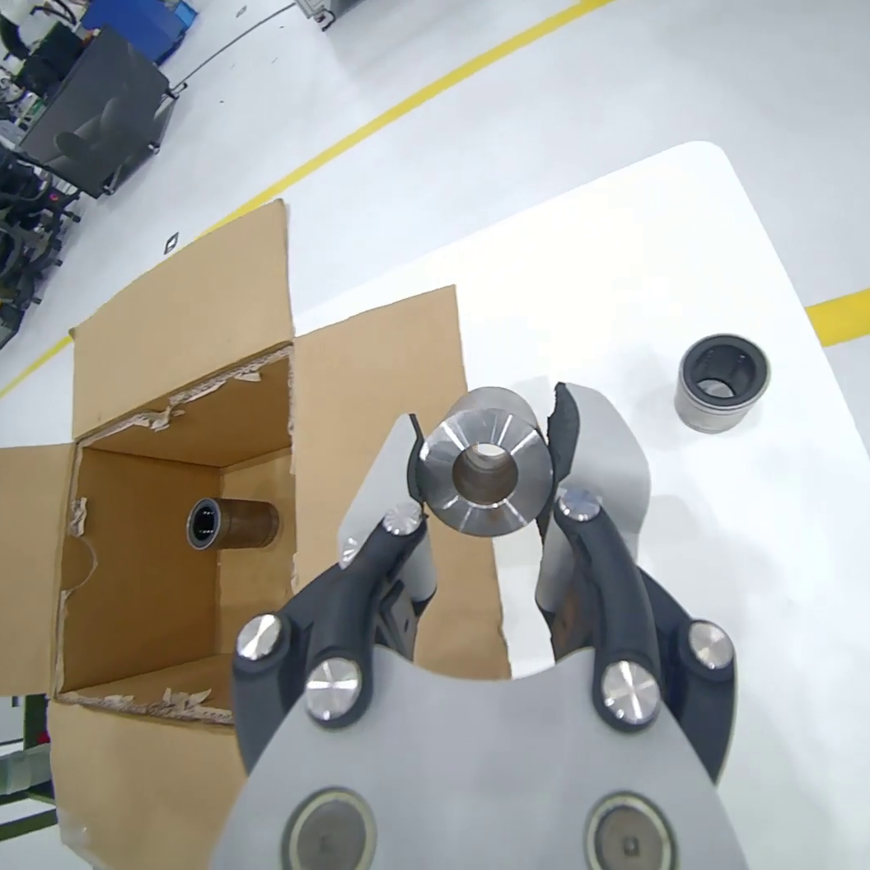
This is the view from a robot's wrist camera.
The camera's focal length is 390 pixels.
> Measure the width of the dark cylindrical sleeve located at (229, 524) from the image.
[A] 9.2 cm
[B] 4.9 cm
[B]
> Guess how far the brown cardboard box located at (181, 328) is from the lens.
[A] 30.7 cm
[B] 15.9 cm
[A]
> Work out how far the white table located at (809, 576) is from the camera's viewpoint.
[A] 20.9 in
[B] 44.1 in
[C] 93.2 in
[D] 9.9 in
[D]
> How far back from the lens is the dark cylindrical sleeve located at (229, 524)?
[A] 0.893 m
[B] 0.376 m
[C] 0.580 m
[B]
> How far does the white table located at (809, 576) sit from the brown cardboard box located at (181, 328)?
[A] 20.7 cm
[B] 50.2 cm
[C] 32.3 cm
[B]
